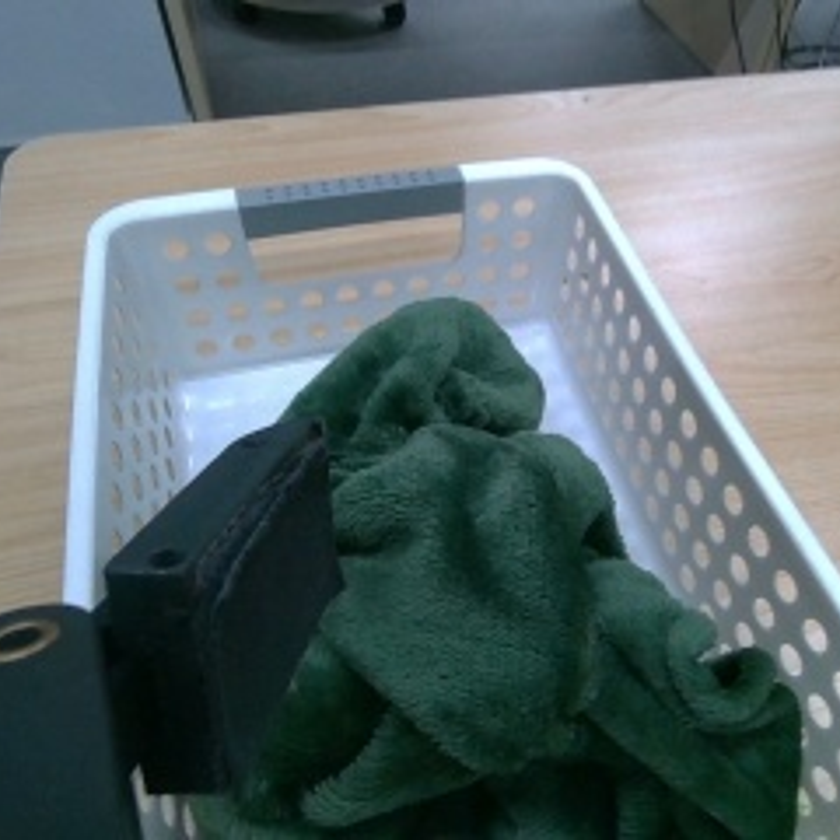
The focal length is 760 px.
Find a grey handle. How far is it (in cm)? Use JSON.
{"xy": [292, 208], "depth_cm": 26.3}
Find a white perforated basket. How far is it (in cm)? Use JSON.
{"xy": [211, 337], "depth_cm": 28.8}
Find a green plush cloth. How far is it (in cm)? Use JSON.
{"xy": [516, 705], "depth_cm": 15.3}
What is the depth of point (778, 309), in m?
0.358
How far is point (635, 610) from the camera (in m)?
0.187
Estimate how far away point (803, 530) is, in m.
0.191
